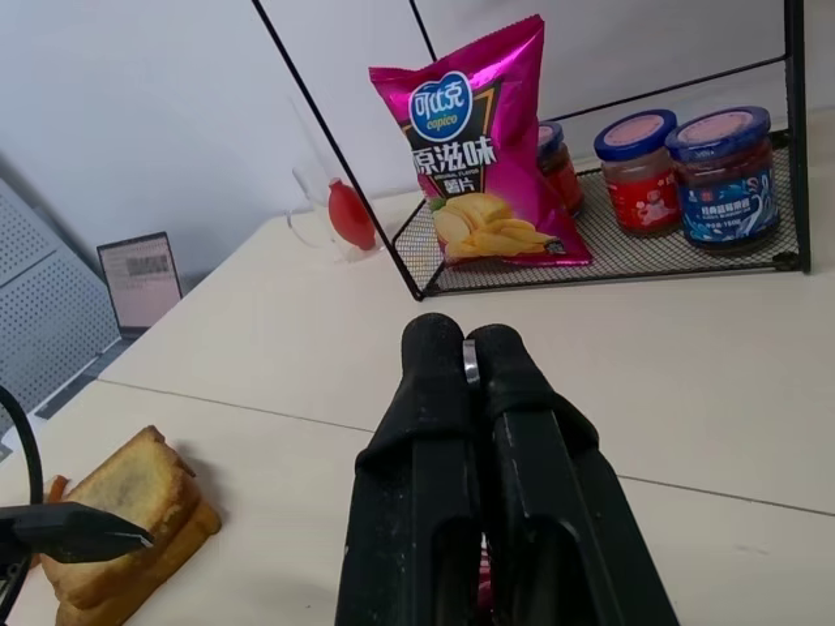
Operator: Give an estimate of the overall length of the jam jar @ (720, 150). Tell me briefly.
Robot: It measures roughly 9 cm.
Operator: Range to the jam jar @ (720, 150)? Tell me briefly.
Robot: 30 cm.
